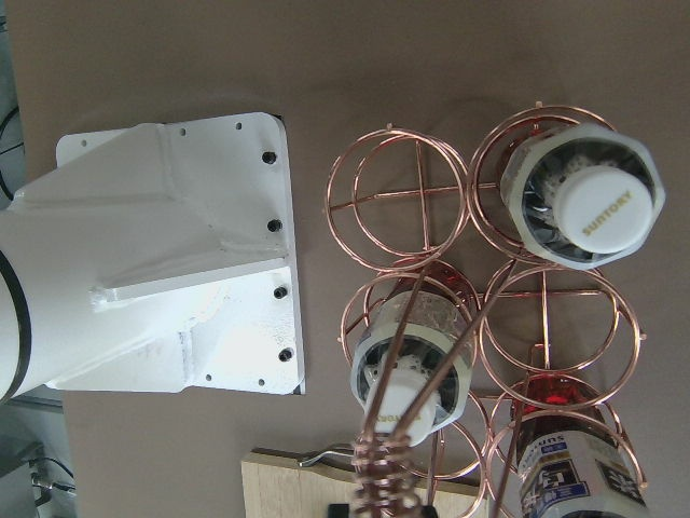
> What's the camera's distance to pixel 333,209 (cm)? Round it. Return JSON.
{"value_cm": 44}
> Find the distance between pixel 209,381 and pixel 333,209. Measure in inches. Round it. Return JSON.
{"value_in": 9}
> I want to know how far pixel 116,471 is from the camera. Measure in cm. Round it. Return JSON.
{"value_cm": 59}
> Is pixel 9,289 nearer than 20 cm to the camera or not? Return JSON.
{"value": false}
